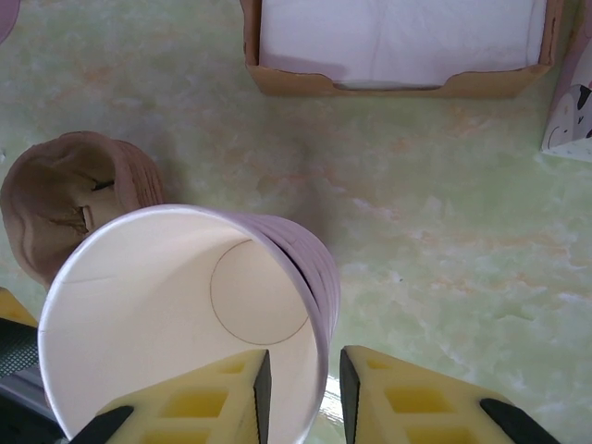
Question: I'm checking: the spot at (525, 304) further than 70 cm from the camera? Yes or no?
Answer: no

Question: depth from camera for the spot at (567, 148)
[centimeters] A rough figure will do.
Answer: 26 cm

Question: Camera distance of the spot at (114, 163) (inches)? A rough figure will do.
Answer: 10 in

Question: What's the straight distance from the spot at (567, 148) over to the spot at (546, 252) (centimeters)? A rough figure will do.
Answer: 8 cm

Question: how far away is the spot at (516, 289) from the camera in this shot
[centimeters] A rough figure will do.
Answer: 29 cm

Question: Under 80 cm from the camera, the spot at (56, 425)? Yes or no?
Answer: yes

